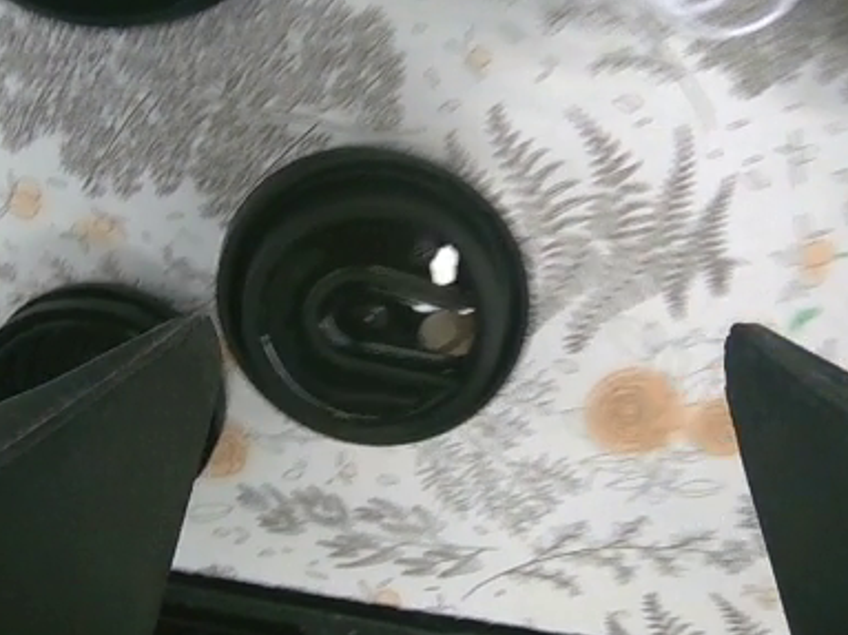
distance from camera to the round black plastic lid seen at x=373, y=279 - 0.232 meters
estimated width of the round black plastic lid seen at x=373, y=279 - 0.087 meters
